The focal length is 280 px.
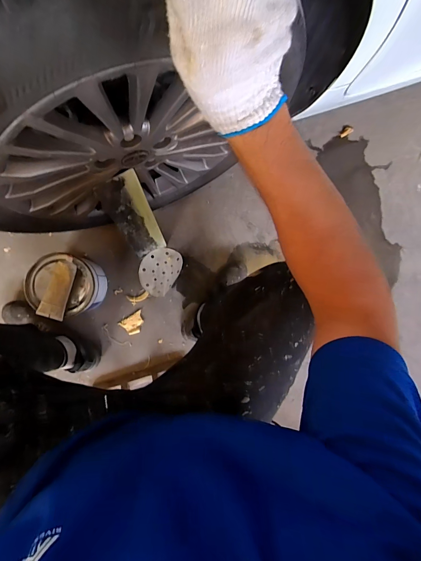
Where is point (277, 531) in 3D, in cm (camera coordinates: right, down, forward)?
(4.5, 16.7, 18.8)

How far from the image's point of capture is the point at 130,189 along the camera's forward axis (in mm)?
601

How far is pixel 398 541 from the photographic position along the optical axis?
15.6 cm

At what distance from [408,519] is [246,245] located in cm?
75.8

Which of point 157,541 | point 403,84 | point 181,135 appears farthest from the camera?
point 403,84

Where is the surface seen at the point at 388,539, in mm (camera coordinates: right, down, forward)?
(99, 145, 158)

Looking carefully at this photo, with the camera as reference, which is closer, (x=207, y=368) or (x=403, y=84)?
(x=207, y=368)

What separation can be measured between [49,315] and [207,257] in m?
0.452

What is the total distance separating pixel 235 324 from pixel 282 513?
9.70 inches

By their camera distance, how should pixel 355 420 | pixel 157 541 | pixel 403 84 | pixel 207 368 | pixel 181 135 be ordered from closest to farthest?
pixel 157 541 → pixel 355 420 → pixel 207 368 → pixel 181 135 → pixel 403 84

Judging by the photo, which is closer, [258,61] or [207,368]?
[258,61]

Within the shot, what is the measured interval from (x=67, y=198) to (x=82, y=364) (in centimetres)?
41.5

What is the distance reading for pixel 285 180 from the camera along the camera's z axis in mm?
249

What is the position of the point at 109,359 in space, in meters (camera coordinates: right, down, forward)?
(-0.294, 0.231, 0.823)

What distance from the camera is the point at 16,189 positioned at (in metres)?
0.458

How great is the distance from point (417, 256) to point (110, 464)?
115.5cm

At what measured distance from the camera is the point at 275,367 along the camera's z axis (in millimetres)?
402

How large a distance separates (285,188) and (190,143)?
0.366 m

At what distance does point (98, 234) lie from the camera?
0.810 m

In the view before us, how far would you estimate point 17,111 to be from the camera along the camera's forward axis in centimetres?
29.1

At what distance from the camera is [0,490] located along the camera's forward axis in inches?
15.11

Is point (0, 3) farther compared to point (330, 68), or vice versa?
point (330, 68)

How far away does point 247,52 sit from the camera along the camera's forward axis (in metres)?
0.180
